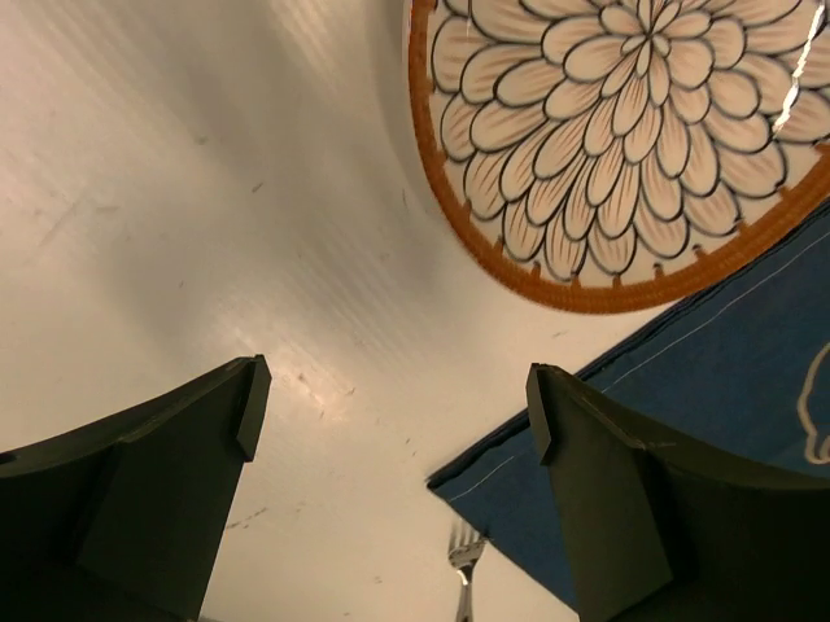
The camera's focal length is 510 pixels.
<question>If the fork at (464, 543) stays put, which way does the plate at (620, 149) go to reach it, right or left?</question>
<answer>left</answer>
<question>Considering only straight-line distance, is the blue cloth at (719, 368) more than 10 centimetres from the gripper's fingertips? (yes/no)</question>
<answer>yes</answer>
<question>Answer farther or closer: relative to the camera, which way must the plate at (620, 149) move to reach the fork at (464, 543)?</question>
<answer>farther</answer>
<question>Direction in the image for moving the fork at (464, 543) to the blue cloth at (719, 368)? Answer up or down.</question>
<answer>up</answer>
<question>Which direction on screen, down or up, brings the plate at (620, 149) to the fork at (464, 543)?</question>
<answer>down</answer>
